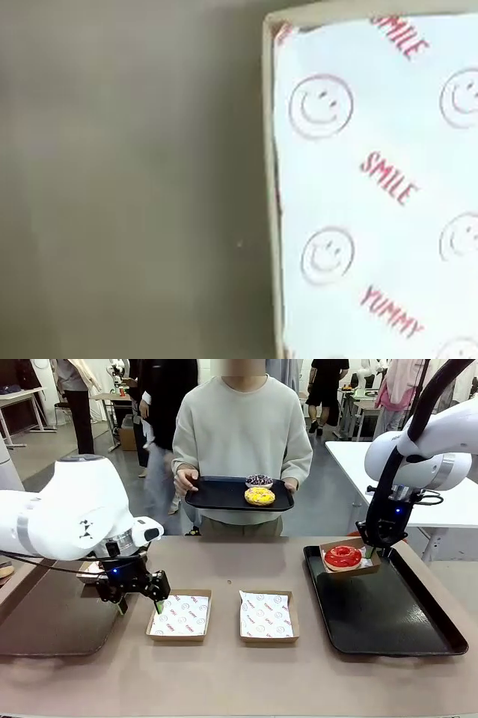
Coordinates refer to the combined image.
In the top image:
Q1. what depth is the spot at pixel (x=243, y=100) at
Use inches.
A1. Depth: 7.3in.

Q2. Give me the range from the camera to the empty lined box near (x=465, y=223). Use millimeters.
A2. The empty lined box near (x=465, y=223) sits about 195mm away.

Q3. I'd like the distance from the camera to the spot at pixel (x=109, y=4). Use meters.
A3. Roughly 0.173m from the viewpoint.

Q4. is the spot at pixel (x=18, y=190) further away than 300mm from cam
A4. No

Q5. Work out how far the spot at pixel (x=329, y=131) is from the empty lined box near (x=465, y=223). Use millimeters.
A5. About 55mm.

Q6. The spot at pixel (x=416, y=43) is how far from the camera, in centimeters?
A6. The camera is 17.1cm from the spot at pixel (x=416, y=43).

